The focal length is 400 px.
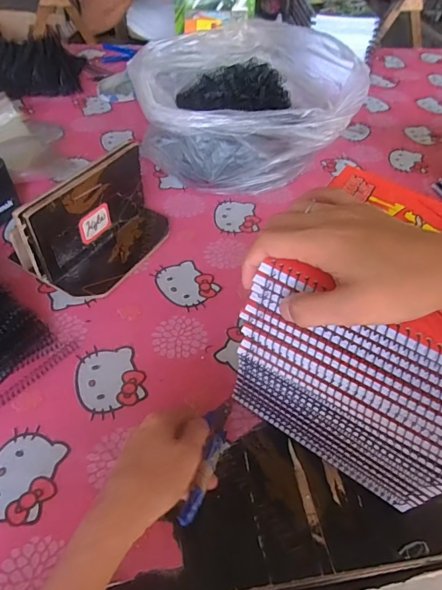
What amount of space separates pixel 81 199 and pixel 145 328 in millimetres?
184

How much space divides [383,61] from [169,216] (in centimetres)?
92.0

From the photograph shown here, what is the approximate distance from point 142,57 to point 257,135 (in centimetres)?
22.2

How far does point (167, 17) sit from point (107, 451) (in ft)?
4.004

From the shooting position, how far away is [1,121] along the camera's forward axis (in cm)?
76.4

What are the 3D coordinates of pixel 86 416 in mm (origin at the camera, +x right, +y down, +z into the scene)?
(-144, 129, 430)

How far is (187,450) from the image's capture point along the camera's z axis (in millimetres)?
321

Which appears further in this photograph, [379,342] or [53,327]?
[53,327]

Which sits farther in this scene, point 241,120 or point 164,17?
point 164,17

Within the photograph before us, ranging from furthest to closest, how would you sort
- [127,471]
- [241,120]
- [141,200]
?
[141,200] → [241,120] → [127,471]

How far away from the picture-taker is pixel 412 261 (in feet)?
0.746

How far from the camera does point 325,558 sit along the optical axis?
0.361m

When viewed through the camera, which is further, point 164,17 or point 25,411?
point 164,17

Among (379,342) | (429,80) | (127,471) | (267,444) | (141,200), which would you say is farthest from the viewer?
(429,80)

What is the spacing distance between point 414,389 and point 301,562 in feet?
0.672

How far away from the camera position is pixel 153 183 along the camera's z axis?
709mm

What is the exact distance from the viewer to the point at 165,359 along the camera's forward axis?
0.480 metres

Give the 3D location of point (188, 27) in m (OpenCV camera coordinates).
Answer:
(-0.083, -0.683, 1.034)

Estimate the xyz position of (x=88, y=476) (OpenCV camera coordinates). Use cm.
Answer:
(-12.8, 17.5, 39.0)

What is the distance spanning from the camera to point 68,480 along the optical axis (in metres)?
0.388

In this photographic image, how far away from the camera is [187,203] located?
0.675 meters

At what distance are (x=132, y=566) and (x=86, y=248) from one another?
38.9cm
